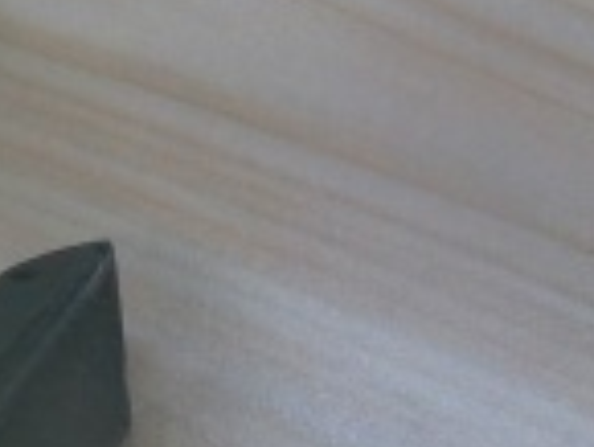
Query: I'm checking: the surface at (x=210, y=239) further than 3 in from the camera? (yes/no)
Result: yes
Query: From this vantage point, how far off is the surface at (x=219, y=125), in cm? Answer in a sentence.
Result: Looking through the camera, the surface at (x=219, y=125) is about 12.6 cm away.
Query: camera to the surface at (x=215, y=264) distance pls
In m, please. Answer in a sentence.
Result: In this image, the depth of the surface at (x=215, y=264) is roughly 0.116 m.
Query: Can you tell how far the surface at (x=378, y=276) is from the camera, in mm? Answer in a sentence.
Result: The distance between the lens and the surface at (x=378, y=276) is 113 mm.
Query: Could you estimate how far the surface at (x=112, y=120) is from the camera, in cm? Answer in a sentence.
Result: The z-distance from the camera to the surface at (x=112, y=120) is 12.8 cm.
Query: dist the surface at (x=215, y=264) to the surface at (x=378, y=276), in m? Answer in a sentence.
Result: A string stretched from the surface at (x=215, y=264) to the surface at (x=378, y=276) would measure 0.021 m.
